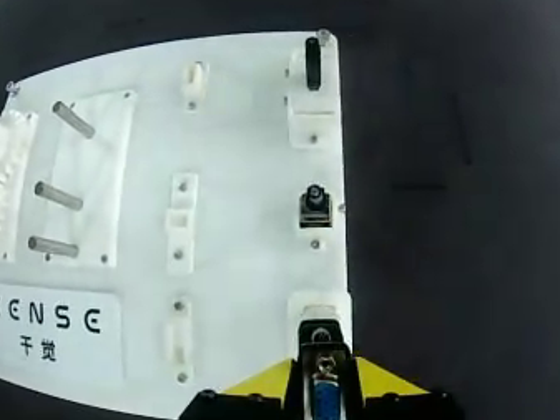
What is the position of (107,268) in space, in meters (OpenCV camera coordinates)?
(-0.110, 0.034, 0.200)

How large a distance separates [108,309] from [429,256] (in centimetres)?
19.9

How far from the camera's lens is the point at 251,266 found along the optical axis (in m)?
0.194

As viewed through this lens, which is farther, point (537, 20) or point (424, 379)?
point (537, 20)

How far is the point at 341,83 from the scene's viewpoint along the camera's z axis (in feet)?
0.737

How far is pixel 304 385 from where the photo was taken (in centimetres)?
9.9

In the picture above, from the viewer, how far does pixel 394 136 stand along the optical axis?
214mm

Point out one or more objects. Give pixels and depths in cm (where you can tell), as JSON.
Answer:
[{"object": "black connector", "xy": [314, 203], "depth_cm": 17.4}, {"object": "white socket block", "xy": [319, 317]}, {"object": "multi-pin plug", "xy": [323, 409], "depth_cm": 8.9}]

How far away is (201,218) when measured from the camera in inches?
7.99

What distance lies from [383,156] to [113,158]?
17.2 centimetres

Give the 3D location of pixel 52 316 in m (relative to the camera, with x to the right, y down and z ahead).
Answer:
(-0.158, 0.066, 0.194)

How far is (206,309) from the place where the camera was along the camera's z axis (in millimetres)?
191

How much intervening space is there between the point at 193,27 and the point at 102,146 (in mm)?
116

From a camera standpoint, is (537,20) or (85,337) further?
(537,20)

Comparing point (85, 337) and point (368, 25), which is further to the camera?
point (368, 25)

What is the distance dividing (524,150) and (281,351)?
0.701 ft

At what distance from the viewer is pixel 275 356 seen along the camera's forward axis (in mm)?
183

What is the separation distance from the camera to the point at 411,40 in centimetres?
23.1
